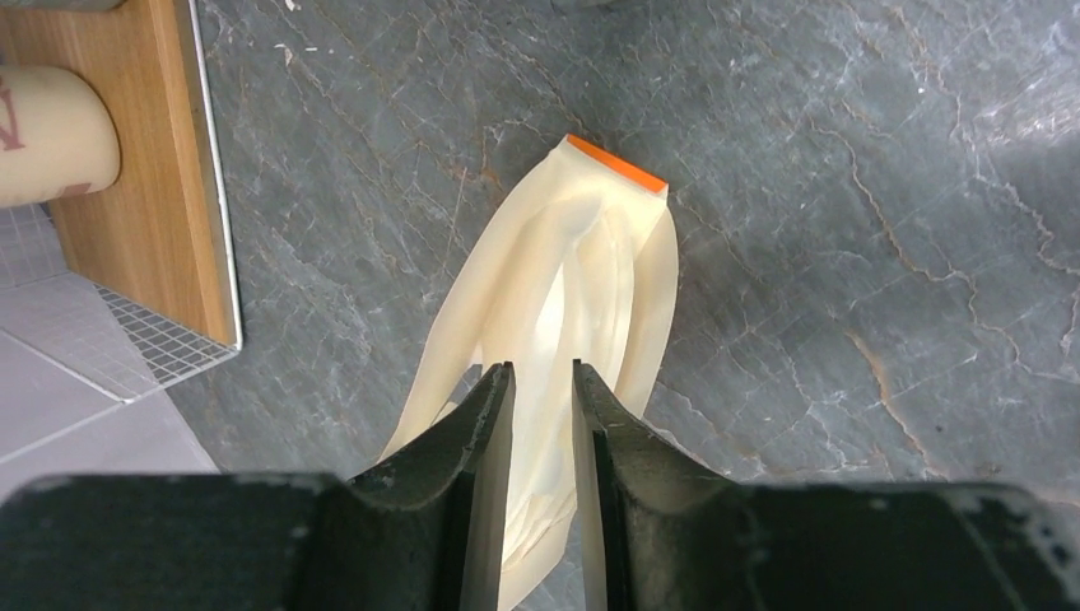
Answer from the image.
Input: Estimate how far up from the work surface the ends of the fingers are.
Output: About 4.2 in
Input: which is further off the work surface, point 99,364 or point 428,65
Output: Point 99,364
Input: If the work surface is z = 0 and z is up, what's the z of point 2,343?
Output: About 2.9 in
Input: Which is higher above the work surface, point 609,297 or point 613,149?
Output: Point 609,297
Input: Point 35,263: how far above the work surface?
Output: About 1.2 in
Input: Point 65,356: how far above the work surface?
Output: About 1.8 in
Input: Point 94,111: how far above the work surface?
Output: About 0.9 in
